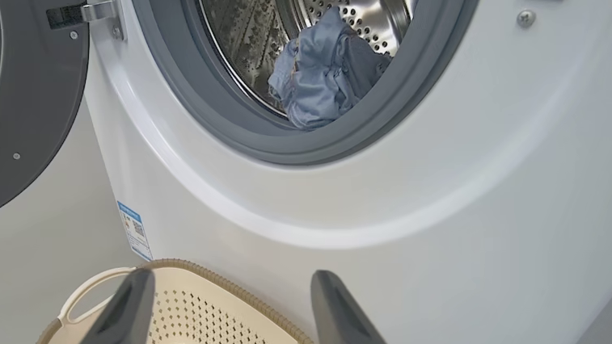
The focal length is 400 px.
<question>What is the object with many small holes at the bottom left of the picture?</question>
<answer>A cream-coloured laundry basket</answer>
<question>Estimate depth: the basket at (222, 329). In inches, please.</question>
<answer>18.7 inches</answer>
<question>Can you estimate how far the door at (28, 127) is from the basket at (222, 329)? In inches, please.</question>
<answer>13.1 inches</answer>
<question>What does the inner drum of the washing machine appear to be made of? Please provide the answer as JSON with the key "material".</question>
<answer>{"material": "metal"}</answer>
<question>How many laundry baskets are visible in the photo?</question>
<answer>There is one laundry basket visible.</answer>
